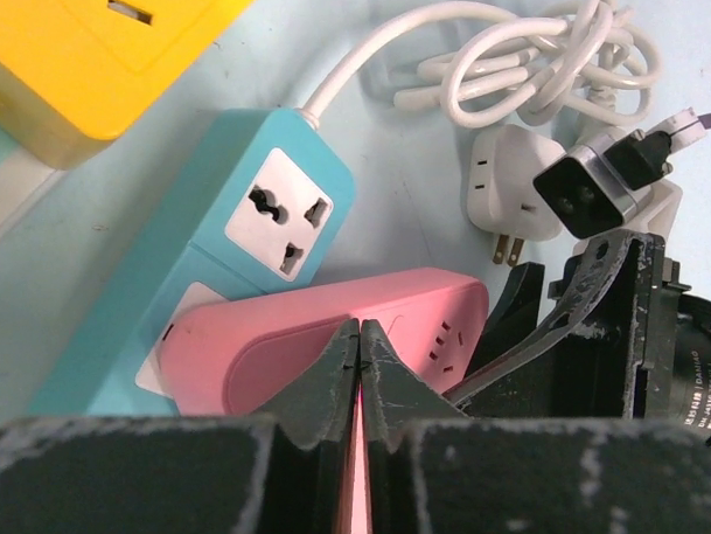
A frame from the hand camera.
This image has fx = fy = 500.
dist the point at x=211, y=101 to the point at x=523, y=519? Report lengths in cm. 18.7
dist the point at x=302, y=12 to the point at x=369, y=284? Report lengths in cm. 11.7
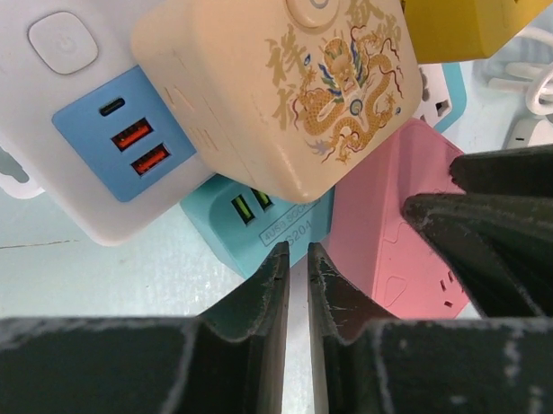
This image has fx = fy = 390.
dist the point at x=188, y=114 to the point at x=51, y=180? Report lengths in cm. 4.7
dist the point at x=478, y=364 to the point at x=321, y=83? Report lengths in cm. 7.4
